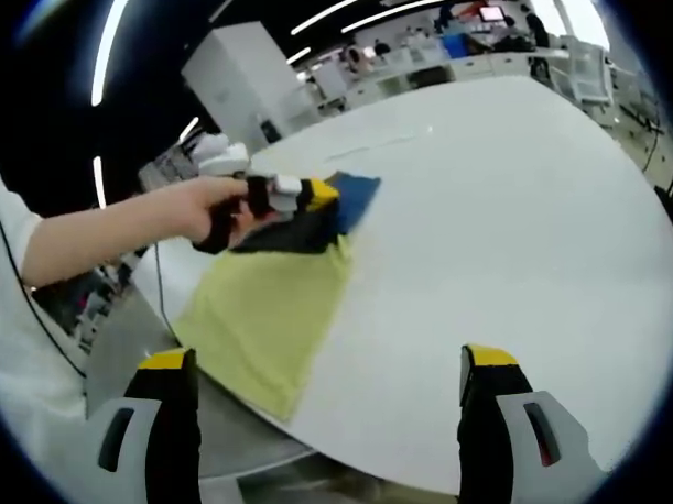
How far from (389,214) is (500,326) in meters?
0.21

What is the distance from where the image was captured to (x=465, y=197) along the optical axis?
10.48 inches

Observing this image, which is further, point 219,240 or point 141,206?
point 219,240

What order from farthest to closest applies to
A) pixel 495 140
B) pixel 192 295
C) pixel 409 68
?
pixel 409 68 > pixel 192 295 > pixel 495 140

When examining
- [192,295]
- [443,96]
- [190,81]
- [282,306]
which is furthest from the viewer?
[190,81]

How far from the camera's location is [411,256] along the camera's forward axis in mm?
248

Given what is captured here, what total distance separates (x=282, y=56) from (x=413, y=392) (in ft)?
13.20

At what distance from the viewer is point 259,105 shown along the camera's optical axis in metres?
2.45

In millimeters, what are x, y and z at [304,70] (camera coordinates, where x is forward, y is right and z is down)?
(4526, -749, -4528)

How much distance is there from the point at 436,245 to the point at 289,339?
0.19 meters

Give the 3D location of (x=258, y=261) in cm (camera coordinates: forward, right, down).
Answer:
(40.0, -13.9, 1.7)

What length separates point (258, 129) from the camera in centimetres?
271.2

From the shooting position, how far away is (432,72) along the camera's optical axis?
2.24 meters

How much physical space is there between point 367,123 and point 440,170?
0.49 meters

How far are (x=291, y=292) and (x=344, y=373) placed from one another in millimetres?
141

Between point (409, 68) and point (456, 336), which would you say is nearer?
point (456, 336)

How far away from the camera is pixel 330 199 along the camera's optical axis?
31.1 cm

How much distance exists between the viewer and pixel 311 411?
174mm

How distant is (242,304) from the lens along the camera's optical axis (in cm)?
33.4

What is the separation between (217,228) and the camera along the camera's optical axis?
0.23m

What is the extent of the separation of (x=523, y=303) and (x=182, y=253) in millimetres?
938

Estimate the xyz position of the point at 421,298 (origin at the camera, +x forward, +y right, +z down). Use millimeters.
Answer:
(207, 80, 44)

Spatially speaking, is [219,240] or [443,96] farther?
[443,96]
